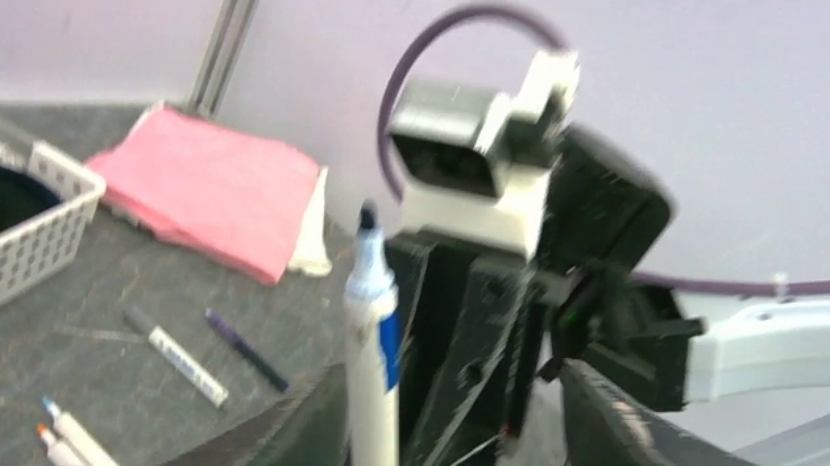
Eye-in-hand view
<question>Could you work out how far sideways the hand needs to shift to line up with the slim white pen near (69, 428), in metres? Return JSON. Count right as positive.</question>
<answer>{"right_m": -0.26}</answer>
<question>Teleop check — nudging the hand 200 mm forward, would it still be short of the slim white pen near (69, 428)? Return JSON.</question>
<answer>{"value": false}</answer>
